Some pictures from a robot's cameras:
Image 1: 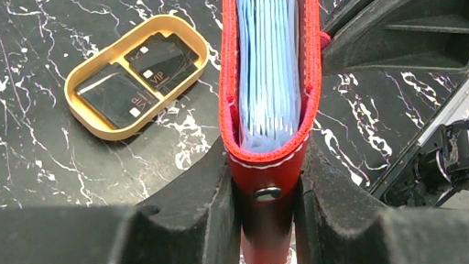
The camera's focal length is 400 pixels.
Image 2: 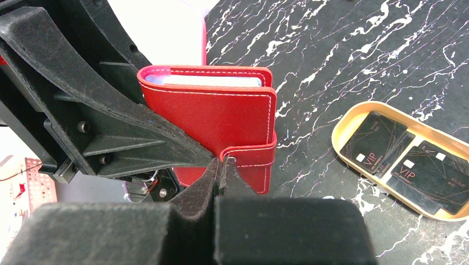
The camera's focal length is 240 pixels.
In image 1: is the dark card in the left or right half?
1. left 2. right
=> 1. left
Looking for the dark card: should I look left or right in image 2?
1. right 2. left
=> 1. right
